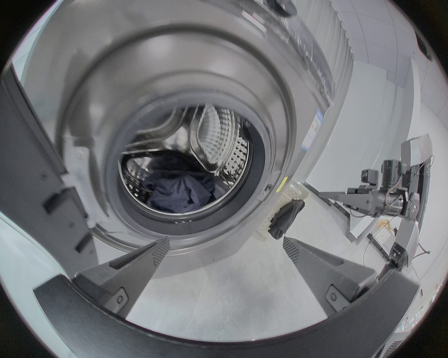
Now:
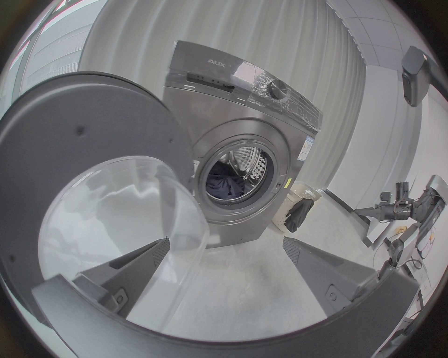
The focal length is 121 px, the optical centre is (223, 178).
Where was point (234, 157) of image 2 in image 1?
[199, 144]
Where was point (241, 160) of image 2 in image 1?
[209, 148]
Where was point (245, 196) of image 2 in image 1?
[216, 204]
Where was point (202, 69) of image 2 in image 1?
out of view
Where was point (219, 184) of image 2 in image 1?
[172, 187]
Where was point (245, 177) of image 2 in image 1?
[216, 173]
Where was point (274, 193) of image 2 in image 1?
[261, 200]
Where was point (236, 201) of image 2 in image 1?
[201, 214]
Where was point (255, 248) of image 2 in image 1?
[233, 265]
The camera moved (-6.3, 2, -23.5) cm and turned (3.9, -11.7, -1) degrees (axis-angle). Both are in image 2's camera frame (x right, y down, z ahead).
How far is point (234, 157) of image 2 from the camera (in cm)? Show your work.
In image 1: (199, 144)
Lens distortion: small
Corrected for the turn = (199, 144) rotated by (-3.9, 11.7, 1) degrees = (225, 153)
Shift in x = 225 − 234 = -9 px, too small to triangulate
Estimated depth ≈ 72.0 cm
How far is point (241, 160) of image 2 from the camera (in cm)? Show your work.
In image 1: (209, 148)
Lens distortion: small
Corrected for the turn = (209, 148) rotated by (-3.9, 11.7, 1) degrees = (234, 157)
Shift in x = 234 − 241 = -7 px, too small to triangulate
Estimated depth ≈ 74.9 cm
